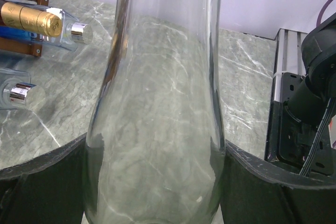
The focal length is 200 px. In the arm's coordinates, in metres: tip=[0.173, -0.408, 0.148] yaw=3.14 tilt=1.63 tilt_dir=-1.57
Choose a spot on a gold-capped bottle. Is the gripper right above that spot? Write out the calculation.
Gold-capped bottle: at (28, 18)
Going straight down, the gripper lands at: (155, 137)
Error right in the picture: about -0.160 m
Error up in the picture: about 0.161 m
Picture right, in the arm's axes = (cos(yaw), sin(yaw)) = (cos(3.14), sin(3.14)) = (-1.000, 0.002)
Picture up, in the arm's axes = (-sin(yaw), cos(yaw)) = (-0.002, -1.000)
Move = error right * picture right + error up * picture up = -0.160 * (-1.000, 0.002) + 0.161 * (-0.002, -1.000) = (0.160, -0.161) m
Target = tip + move = (0.173, -0.408) + (0.160, -0.161) = (0.333, -0.569) m
Length of the move = sqrt(0.160^2 + (-0.161)^2) = 0.227 m
Lined up (within 0.02 m)? 0.227 >= 0.02, so no
